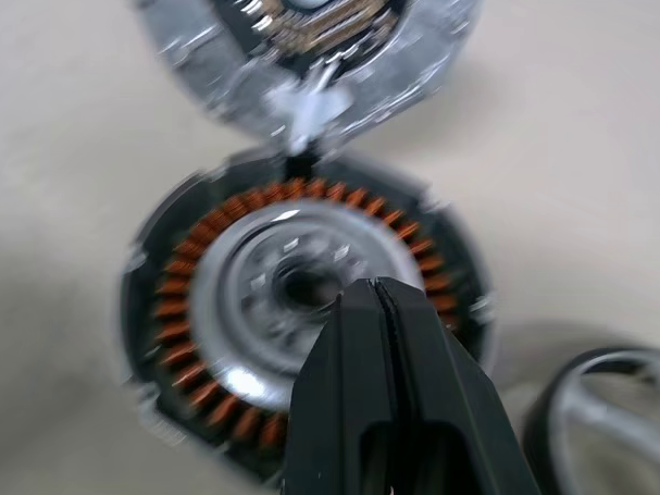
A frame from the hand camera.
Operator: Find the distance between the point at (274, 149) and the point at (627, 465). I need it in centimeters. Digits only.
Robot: 13.4
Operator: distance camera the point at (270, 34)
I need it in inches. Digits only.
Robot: 4.6
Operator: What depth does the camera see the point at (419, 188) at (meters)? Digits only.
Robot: 0.128
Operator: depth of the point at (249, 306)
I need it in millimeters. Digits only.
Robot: 107
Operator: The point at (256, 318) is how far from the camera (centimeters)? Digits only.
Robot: 10.6
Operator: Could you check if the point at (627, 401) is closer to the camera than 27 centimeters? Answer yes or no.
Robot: Yes.
